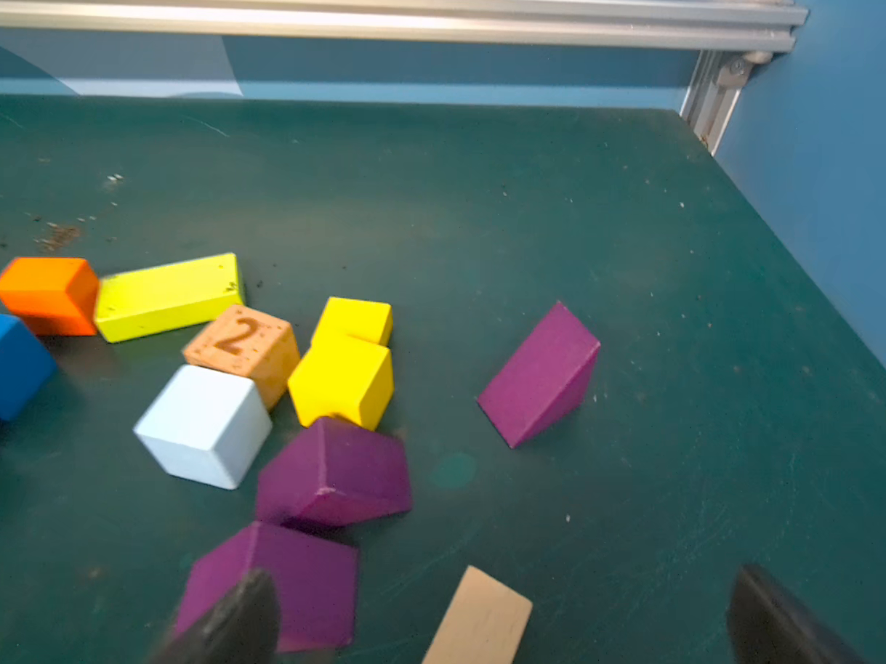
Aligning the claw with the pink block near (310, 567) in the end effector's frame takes 0.06 metres left and 0.05 metres down.
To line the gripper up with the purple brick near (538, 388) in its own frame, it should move 0.02 metres right and 0.03 metres down.
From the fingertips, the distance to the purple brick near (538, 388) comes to 0.13 metres.
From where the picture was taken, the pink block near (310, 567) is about 0.16 metres away.
